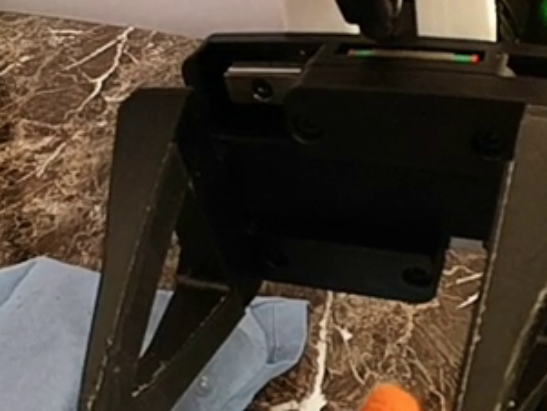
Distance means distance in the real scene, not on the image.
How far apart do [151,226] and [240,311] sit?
50 mm

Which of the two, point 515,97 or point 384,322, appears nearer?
point 515,97

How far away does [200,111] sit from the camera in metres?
0.143

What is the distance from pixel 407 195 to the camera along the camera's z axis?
0.145 metres

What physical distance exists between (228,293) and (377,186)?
0.047 m

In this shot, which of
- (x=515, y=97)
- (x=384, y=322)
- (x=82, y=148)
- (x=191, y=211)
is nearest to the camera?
(x=515, y=97)

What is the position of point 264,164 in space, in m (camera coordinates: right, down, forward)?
(-0.002, -0.010, 0.154)

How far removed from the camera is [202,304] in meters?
0.155

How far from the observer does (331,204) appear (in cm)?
15.7

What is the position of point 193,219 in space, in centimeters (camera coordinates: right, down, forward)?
(-1.9, 0.3, 15.1)

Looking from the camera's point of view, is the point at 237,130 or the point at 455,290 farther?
the point at 455,290

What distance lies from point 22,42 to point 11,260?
347mm

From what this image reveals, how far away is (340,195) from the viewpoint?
0.503 ft

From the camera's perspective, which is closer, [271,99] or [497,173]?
[497,173]

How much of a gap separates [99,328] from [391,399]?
0.189ft

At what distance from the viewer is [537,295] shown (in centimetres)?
9.3

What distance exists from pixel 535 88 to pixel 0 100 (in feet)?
1.788

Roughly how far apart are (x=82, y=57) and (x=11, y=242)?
0.913 feet

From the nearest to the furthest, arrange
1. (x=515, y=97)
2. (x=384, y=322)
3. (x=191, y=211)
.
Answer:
(x=515, y=97)
(x=191, y=211)
(x=384, y=322)

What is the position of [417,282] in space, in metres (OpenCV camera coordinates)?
(0.037, 0.020, 0.159)

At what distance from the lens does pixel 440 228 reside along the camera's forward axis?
0.149 meters

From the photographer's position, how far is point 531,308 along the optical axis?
92mm

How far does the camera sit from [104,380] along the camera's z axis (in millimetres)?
112
